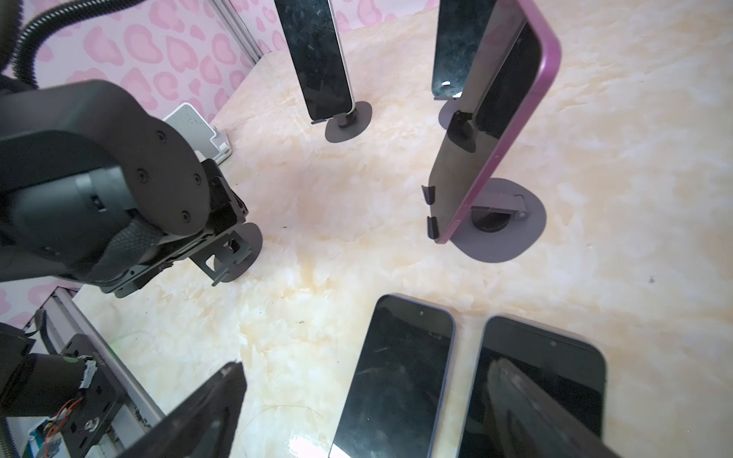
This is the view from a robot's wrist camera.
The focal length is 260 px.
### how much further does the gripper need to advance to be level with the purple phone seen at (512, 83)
73 mm.

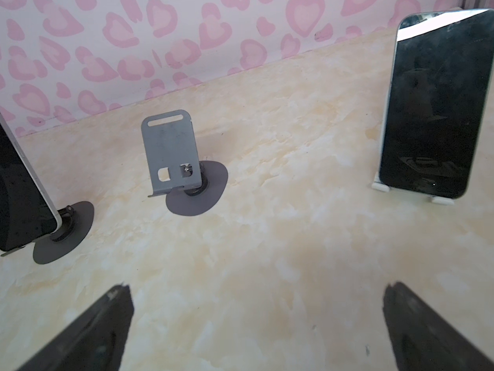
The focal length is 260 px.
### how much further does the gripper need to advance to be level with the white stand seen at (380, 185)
156 mm.

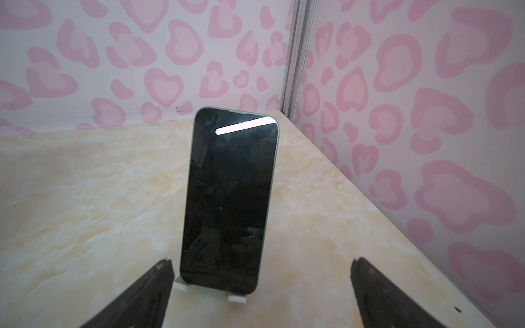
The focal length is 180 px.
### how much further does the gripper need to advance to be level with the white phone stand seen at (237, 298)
31 mm.

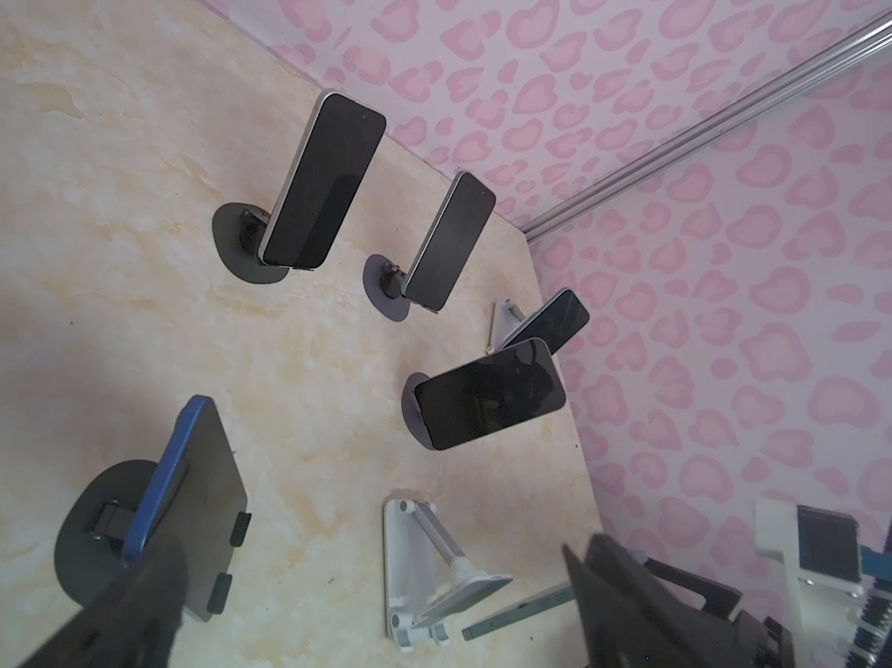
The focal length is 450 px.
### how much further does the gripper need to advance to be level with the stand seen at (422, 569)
224 mm.

